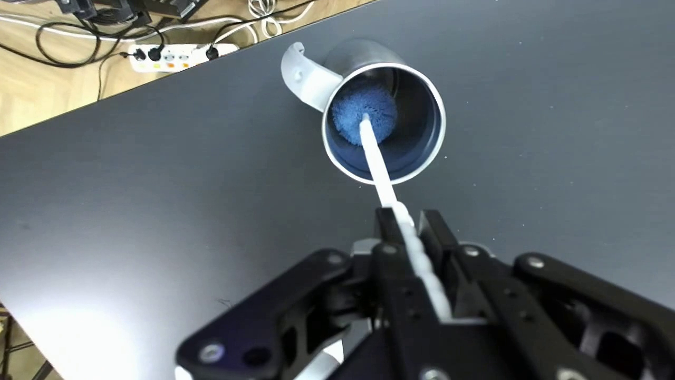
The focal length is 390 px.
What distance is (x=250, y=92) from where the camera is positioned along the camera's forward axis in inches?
18.80

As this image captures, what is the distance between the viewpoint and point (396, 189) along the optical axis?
0.531 m

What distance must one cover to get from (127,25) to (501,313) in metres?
1.325

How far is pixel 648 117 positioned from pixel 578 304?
1.748 ft

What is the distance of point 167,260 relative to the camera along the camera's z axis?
0.567 m

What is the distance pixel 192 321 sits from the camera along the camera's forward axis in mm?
611

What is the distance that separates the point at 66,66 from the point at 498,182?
1.282m

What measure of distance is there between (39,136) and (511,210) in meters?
0.637

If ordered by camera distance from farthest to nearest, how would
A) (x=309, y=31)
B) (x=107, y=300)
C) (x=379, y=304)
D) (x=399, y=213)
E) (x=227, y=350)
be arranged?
1. (x=107, y=300)
2. (x=309, y=31)
3. (x=399, y=213)
4. (x=379, y=304)
5. (x=227, y=350)

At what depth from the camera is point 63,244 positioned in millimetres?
554

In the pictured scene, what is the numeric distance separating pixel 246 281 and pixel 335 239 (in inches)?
5.98

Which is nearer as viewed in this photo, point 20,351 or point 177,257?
point 177,257

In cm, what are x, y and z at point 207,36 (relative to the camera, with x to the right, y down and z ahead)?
(-38.9, -45.8, 114.2)

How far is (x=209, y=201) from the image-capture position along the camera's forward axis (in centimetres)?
53.3

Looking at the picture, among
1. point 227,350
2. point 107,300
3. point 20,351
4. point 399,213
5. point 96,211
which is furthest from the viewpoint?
point 20,351

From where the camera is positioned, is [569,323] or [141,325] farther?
[141,325]

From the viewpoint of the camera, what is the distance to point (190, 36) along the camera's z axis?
114.0 cm

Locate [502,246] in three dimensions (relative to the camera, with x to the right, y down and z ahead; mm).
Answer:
(240, 80, 569)

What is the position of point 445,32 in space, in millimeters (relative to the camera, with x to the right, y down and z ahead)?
(125, -187, 456)

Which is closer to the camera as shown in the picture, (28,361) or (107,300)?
(107,300)

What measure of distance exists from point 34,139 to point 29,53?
0.921 metres

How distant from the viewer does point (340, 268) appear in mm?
116

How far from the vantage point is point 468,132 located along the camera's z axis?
0.502 metres
